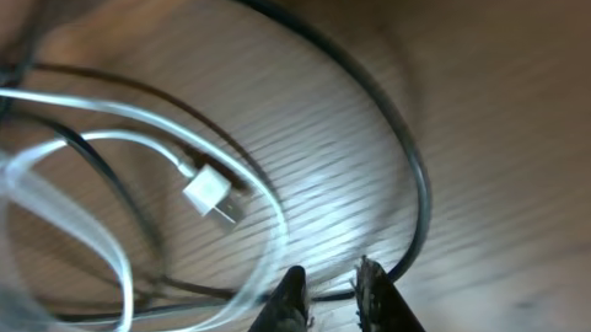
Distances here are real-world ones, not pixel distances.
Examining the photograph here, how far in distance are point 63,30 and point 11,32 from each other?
0.021 metres

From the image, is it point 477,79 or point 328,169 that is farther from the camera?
point 328,169

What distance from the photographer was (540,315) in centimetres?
19.0

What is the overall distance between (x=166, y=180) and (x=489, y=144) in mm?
140

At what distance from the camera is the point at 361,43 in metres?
0.150

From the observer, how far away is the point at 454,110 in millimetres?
155

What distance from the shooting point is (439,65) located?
0.490 ft

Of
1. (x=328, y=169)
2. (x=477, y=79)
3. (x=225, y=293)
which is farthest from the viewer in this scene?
(x=225, y=293)

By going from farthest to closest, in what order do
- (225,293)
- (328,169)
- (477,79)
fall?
(225,293) > (328,169) > (477,79)

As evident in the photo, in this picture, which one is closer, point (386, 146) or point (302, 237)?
point (386, 146)

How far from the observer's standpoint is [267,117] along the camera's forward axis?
0.165 metres

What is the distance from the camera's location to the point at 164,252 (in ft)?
0.646

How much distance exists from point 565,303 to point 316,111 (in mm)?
155

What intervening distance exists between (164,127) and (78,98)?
36 millimetres

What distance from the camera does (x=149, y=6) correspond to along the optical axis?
0.153m

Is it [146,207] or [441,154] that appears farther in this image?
[146,207]

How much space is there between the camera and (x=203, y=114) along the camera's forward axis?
0.167 m

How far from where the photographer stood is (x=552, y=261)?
177 mm

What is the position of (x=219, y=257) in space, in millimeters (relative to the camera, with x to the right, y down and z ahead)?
(-36, 44, 195)

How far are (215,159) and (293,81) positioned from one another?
1.89 inches

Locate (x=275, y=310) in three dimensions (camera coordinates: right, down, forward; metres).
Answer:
(-0.004, 0.028, 0.077)

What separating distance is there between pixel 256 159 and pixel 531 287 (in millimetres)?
145

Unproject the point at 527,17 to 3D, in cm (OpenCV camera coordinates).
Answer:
(8.5, -5.4, 13.9)
